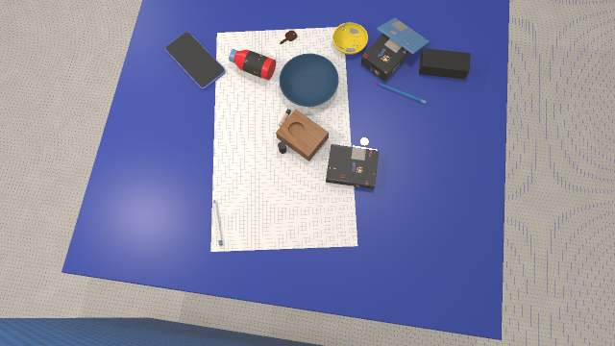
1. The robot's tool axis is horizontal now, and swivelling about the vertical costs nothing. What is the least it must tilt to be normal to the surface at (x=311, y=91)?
90 degrees
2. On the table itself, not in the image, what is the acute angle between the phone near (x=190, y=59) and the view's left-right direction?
48 degrees
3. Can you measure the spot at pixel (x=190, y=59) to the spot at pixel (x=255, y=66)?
0.173 m
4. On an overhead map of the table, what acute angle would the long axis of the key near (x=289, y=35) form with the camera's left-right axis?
38 degrees
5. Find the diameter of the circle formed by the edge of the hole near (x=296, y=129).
0.036 m
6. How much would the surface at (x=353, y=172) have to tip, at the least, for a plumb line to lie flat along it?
90 degrees
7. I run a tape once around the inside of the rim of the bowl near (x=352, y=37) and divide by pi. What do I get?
0.080 m
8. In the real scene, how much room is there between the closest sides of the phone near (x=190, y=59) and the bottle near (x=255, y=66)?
0.022 m
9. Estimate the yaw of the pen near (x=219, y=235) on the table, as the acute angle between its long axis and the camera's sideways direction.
78 degrees
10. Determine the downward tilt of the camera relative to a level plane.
73 degrees
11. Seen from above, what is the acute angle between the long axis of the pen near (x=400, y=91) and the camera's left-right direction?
25 degrees
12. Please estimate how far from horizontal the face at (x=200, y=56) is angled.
0 degrees
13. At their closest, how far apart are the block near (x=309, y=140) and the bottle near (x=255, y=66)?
0.107 m
